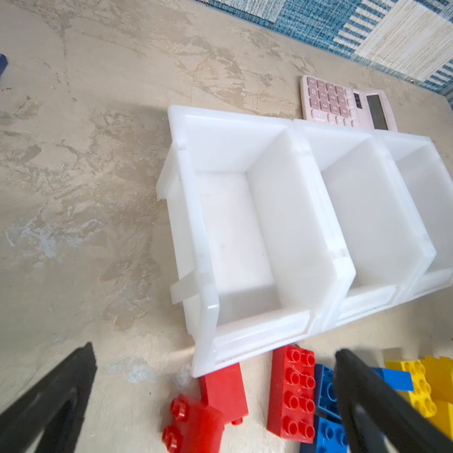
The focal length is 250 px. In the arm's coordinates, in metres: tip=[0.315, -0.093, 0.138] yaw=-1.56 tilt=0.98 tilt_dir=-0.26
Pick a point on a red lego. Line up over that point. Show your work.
Red lego: pixel (291, 406)
Spot straight below the gripper: (155, 360)
Gap right in the picture ≈ 0.108 m
Gap up in the picture ≈ -0.032 m
Picture right, in the arm's axes = (cos(yaw), sin(yaw)) = (cos(-1.56), sin(-1.56)) = (0.011, -1.000)
Picture up, in the arm's axes = (-sin(yaw), cos(yaw)) = (1.000, 0.011)
Move = gap right × picture right + gap up × picture up = 0.108 × (0.011, -1.000) + (-0.032) × (1.000, 0.011) = (-0.031, -0.108) m
Target = tip + move = (0.315, -0.093) + (-0.031, -0.108) = (0.284, -0.201) m
Length of the move = √((-0.031)² + (-0.108)²) = 0.112 m
Lined up before the move (within 0.02 m)? 0.112 ≥ 0.02, so no
